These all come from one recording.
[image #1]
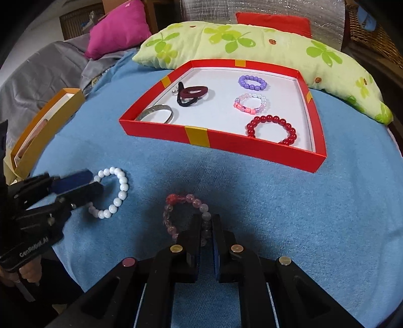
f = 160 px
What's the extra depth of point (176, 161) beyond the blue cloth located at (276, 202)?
3.9 centimeters

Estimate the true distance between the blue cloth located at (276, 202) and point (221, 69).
32.9 centimeters

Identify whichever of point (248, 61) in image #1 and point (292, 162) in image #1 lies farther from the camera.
point (248, 61) in image #1

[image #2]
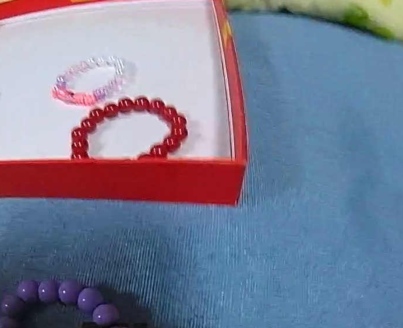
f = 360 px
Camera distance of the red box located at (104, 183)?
16.0 centimeters

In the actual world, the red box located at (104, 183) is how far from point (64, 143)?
5.2 centimeters

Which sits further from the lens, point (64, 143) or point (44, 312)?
point (64, 143)

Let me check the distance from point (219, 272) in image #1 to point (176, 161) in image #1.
12.8 centimeters

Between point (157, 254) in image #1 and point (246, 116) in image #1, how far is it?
19.3 centimeters

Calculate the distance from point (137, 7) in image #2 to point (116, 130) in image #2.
19.7 centimeters

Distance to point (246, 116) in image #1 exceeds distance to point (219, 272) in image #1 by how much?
12.9 centimeters

